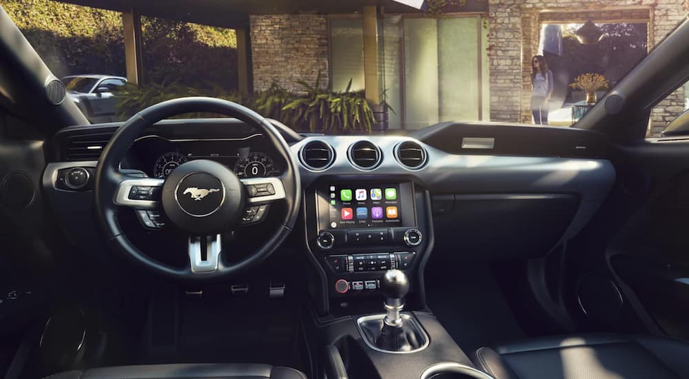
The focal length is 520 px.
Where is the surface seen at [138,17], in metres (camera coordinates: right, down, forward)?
(-3.86, -3.22, 9.75)

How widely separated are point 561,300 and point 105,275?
196 centimetres

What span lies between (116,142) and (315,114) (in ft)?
23.3

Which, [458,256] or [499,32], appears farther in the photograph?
[499,32]

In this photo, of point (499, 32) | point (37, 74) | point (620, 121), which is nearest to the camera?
point (37, 74)

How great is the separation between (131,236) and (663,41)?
74.3 inches

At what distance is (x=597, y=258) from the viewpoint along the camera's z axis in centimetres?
223

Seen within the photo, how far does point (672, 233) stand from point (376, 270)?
1.17 metres

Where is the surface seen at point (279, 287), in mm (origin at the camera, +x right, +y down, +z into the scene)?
(-276, 413, 2203)

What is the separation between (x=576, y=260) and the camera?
2.35 metres

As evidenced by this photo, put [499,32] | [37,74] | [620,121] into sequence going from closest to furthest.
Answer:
[37,74]
[620,121]
[499,32]

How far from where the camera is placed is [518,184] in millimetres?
2096

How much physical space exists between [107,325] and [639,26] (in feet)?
35.3

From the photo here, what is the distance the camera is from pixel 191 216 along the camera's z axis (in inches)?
54.3

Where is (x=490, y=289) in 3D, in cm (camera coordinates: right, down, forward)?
(71, 49, 255)

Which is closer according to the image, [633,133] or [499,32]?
[633,133]

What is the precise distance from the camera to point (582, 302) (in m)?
2.25

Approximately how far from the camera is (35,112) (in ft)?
5.65

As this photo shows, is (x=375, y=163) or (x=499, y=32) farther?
(x=499, y=32)

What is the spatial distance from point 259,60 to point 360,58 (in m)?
2.06

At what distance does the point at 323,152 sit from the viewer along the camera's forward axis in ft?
6.21

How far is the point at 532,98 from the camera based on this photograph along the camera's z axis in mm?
10273

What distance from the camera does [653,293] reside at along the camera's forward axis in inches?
76.6
